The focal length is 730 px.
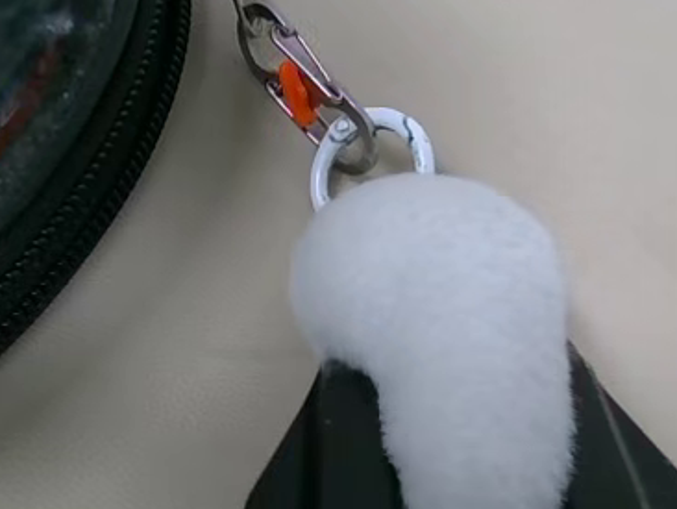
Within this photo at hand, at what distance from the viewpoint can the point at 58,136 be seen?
9.5cm

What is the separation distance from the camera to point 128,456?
0.094 m

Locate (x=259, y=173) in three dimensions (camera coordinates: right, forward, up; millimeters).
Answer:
(-12, 109, 12)

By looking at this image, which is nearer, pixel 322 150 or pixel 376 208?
pixel 376 208

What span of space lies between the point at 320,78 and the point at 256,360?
0.142 ft

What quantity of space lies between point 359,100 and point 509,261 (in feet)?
0.175

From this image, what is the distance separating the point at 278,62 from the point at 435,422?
0.233 feet

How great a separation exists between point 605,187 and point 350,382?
62 millimetres

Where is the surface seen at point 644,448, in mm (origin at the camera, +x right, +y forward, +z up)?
(28, 64, -18)

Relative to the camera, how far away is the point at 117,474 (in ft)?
0.304

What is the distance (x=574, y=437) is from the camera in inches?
2.54

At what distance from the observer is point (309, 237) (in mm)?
80

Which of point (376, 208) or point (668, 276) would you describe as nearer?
point (376, 208)

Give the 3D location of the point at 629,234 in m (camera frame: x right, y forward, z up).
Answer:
(0.044, 0.108, 0.003)

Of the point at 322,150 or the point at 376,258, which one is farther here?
the point at 322,150

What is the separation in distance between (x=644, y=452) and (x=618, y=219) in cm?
5.3

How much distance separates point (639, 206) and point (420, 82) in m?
0.040

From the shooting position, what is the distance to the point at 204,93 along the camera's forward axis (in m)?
0.112

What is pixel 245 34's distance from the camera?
11.3 centimetres

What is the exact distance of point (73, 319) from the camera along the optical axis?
0.319ft

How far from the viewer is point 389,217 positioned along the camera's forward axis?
74 mm
